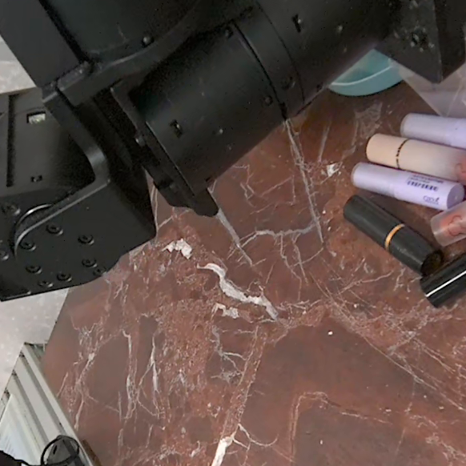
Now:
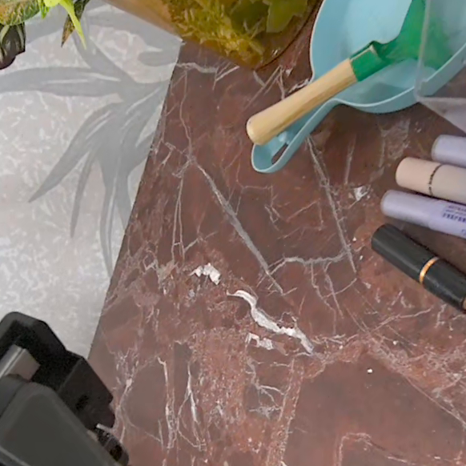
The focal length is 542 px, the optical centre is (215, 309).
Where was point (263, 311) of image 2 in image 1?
[231, 282]
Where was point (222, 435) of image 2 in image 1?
[181, 403]
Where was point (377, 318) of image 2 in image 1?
[340, 283]
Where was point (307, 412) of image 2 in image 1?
[267, 375]
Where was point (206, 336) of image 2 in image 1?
[174, 308]
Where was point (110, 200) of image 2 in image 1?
hidden
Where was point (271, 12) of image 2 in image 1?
hidden
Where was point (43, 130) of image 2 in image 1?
hidden
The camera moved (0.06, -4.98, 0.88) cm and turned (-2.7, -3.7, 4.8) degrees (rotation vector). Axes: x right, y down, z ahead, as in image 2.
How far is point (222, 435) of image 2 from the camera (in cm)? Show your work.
In image 1: (181, 403)
Lens distortion: small, but non-square pixels can throw off triangulation
Estimated depth: about 48.9 cm
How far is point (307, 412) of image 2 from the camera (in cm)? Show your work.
In image 1: (267, 375)
Lens distortion: small, but non-square pixels can throw off triangulation
Estimated depth: about 41.1 cm
